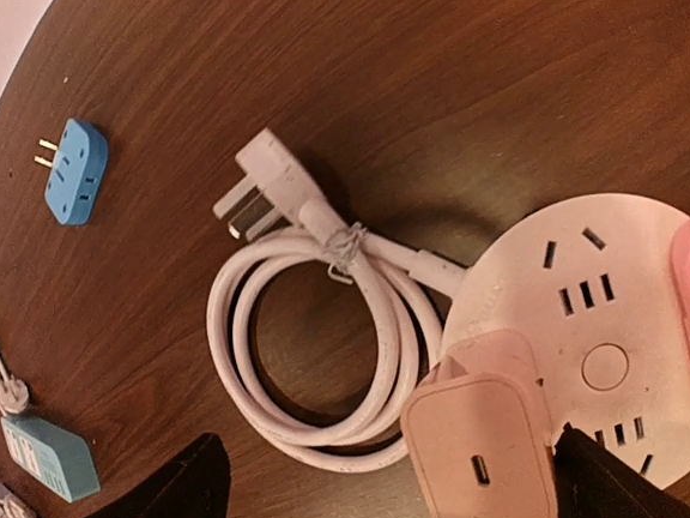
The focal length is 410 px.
### If a loop walks image rows from top to bottom, which of the teal power strip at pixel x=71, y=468 or the blue plug block at pixel x=82, y=156 does it hit last?
1. the teal power strip 2. the blue plug block
1

### Which direction, right or left, do you sweep the teal power strip to get it farther from the gripper, as the camera sees it?
1. left 2. right
1

